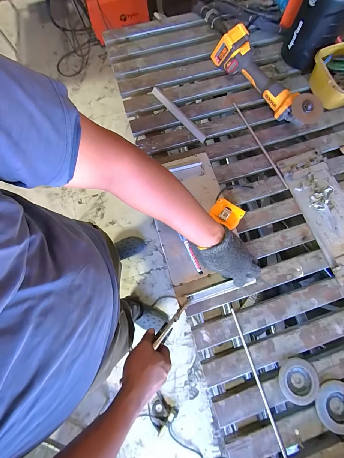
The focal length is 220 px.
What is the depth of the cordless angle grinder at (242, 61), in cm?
65.0
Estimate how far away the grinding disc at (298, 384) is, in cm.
49.5
